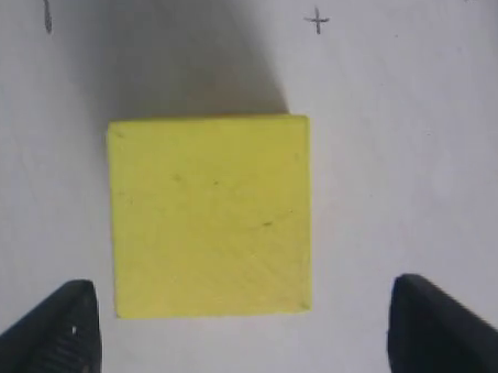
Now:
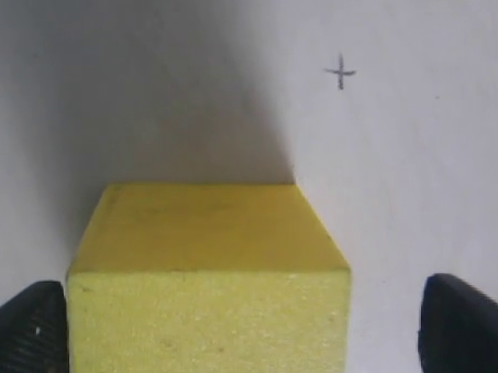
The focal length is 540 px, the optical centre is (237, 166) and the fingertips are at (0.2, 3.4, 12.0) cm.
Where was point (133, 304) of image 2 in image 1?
[154, 147]
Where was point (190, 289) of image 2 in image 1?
[194, 135]
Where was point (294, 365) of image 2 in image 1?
[272, 196]
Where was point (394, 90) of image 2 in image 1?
[362, 33]
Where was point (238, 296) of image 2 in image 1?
[228, 139]
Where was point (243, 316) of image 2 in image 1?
[232, 156]
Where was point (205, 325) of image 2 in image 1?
[205, 163]
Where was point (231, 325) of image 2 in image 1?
[224, 163]
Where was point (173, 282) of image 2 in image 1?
[181, 128]
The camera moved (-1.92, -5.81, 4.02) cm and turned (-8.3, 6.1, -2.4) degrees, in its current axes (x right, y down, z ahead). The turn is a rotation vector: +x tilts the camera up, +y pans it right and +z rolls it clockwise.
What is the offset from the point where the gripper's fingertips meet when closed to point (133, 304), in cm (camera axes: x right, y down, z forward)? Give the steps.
In image 1: (154, 147)
Lens distortion: small
With the camera's turn undone = (154, 147) rotated by (8.3, -6.1, 2.4) degrees = (95, 61)
Disparity in y = 61 - 304 = -243 px
Pixels from centre = 61 - 166 = -105 px
Depth = (focal length * move down - pixels from centre * move ahead) / disparity = (540 * (-5.81) - (-105) * 4.02) / (-243) = (-3137.4 - (-422.1)) / (-243) = -2715.3 / (-243) = 11.2 cm
Right of the camera = (x - centre x) * depth / focal length = (133 - 237) * 11.2 / 540 = -2.2 cm
Down from the camera = (y - centre y) * depth / focal length = (304 - 166) * 11.2 / 540 = 2.9 cm
Offset = (right, down, depth) - fingertips = (-2.2, 2.9, 11.2) - (0.2, 3.4, 12.0) = (-2.4, -0.5, -0.8) cm
Between the fingers? maybe
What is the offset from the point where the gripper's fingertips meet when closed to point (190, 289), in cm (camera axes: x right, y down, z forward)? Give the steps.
In image 1: (194, 135)
Lens distortion: small
With the camera's turn undone = (194, 135) rotated by (8.3, -6.1, 2.4) degrees = (137, 51)
Disparity in y = 51 - 289 = -238 px
Pixels from centre = 51 - 166 = -115 px
Depth = (focal length * move down - pixels from centre * move ahead) / disparity = (540 * (-5.81) - (-115) * 4.02) / (-238) = (-3137.4 - (-462.3)) / (-238) = -2675.1 / (-238) = 11.2 cm
Right of the camera = (x - centre x) * depth / focal length = (190 - 237) * 11.2 / 540 = -1.0 cm
Down from the camera = (y - centre y) * depth / focal length = (289 - 166) * 11.2 / 540 = 2.6 cm
Offset = (right, down, depth) - fingertips = (-1.0, 2.6, 11.2) - (0.2, 3.4, 12.0) = (-1.2, -0.8, -0.8) cm
Between the fingers? yes
